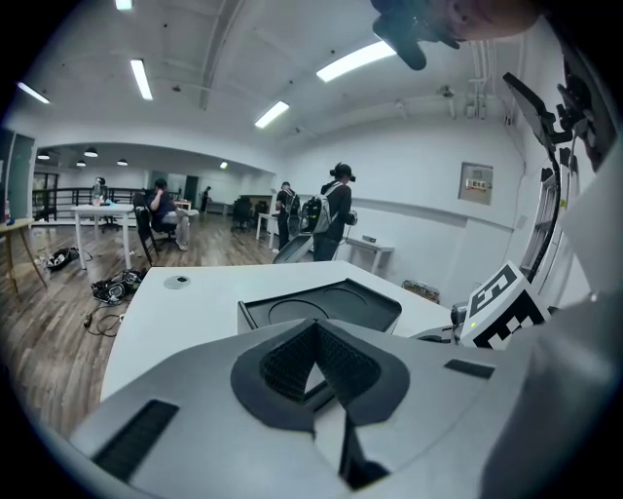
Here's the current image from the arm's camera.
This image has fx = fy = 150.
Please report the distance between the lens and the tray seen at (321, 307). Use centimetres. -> Roughly 21.8 cm.
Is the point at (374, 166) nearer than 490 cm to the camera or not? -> Yes
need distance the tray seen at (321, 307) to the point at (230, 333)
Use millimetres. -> About 158 mm, straight-line.
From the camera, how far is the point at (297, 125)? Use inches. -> Somewhere near 118.3 in.
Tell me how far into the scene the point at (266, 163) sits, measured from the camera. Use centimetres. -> Roughly 400.0 cm from the viewpoint.
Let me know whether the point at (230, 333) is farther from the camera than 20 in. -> No
